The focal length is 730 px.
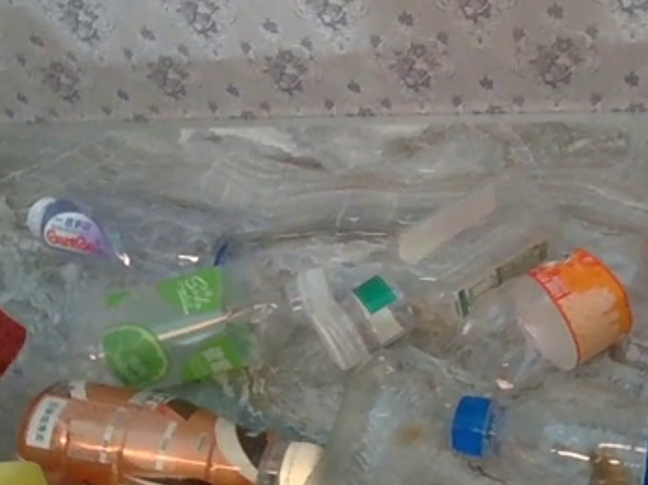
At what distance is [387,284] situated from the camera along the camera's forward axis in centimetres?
43.7

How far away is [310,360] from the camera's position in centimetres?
47.3

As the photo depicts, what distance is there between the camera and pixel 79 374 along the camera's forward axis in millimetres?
516

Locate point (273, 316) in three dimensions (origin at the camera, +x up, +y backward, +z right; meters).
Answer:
(-0.045, -0.456, -0.030)

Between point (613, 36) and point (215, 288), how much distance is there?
346mm

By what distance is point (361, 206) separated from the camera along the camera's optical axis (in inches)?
21.83

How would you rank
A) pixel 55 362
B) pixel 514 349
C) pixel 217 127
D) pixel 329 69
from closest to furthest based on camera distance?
pixel 514 349 < pixel 55 362 < pixel 329 69 < pixel 217 127

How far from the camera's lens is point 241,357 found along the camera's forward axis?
0.465 m

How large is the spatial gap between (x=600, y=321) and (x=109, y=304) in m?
0.295

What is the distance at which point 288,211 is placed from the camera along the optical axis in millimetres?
570

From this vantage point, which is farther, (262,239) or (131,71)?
(131,71)

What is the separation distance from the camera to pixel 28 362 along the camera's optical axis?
53.5 cm

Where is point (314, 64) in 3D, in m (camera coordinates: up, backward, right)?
(0.153, -0.625, -0.007)

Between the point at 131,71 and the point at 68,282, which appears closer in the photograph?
the point at 68,282

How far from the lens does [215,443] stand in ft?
1.325

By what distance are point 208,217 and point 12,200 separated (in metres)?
0.198

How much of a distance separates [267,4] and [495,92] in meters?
0.200

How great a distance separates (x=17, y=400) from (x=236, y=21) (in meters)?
0.333

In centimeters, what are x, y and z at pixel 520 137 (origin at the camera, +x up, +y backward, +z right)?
(8.3, -56.1, 15.5)

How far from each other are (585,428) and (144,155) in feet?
1.458

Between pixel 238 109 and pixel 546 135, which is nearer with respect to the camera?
pixel 546 135

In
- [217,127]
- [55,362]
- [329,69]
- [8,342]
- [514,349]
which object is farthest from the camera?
[217,127]

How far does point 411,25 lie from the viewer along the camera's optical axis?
568 mm
